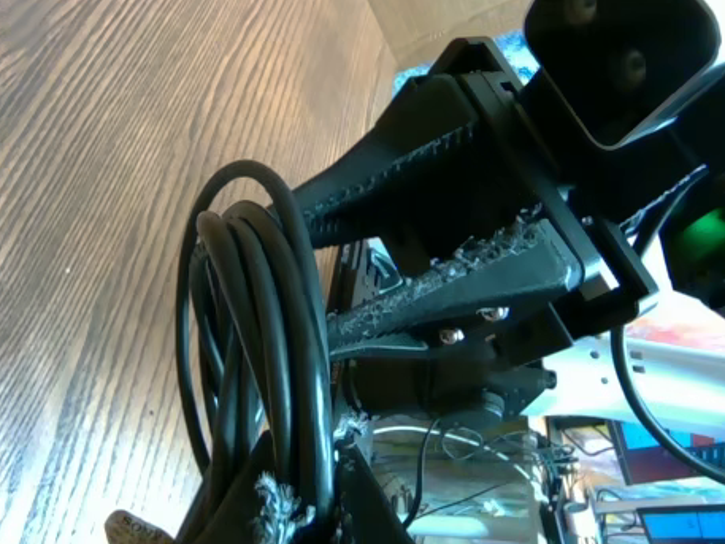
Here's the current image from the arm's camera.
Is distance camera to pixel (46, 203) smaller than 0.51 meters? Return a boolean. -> True
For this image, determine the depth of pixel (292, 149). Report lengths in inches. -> 18.3 inches
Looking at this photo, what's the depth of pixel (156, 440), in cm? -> 27.3 centimeters
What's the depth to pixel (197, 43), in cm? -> 36.5 centimeters
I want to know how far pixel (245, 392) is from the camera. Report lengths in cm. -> 9.5 centimeters
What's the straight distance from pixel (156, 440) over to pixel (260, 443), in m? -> 0.224 meters
